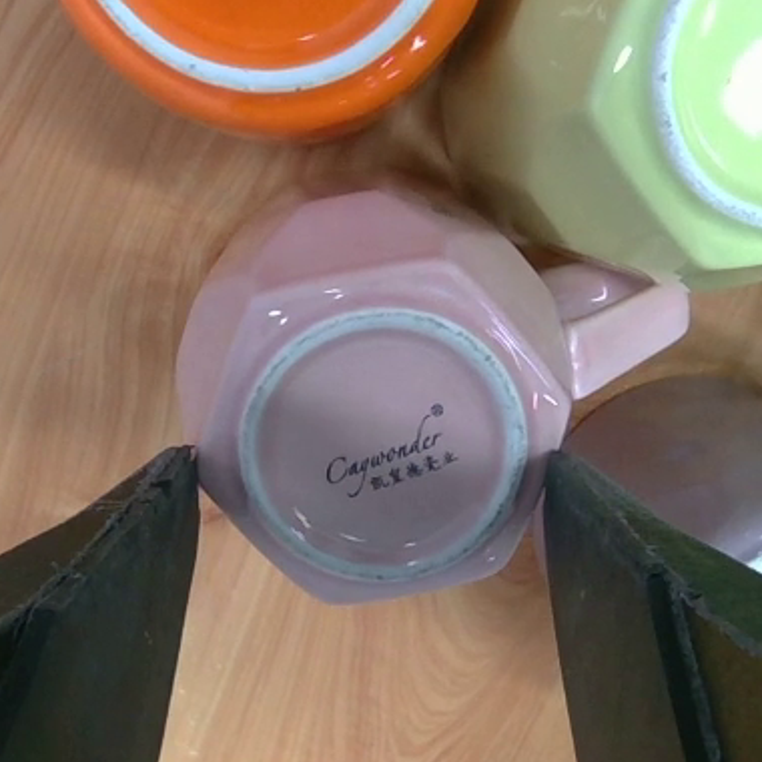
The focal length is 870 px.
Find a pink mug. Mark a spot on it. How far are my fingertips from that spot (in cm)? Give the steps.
Where the fingertips would meet: at (370, 471), depth ≈ 14.9 cm
Pink mug: at (390, 359), depth ≈ 13.9 cm
Ahead = object depth - fingertip depth = 13.9 - 14.9 = -1.0 cm
Right of the fingertips ≈ 0.3 cm
Down from the fingertips ≈ -1.9 cm
Straight-line distance = √(ahead² + right² + down²) = √((-1.0)² + 0.3² + (-1.9)²) = 2.2 cm
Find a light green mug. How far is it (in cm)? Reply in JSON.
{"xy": [714, 71], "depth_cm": 12.9}
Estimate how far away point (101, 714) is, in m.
0.093
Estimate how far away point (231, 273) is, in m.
0.152
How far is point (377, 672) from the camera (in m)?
0.278
